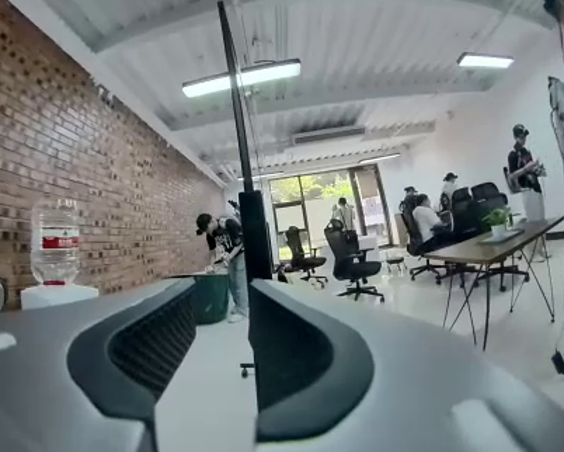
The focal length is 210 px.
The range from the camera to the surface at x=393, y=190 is 4358 millimeters.
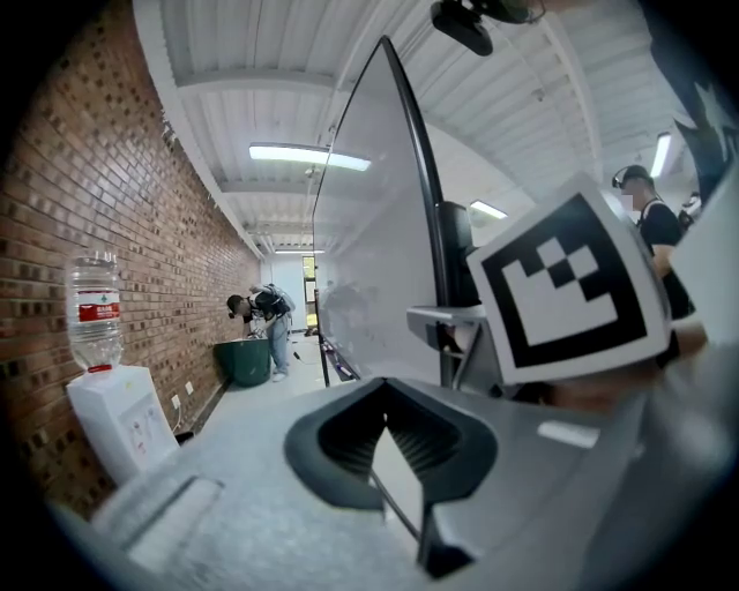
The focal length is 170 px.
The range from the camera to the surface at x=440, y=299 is 155 millimeters.
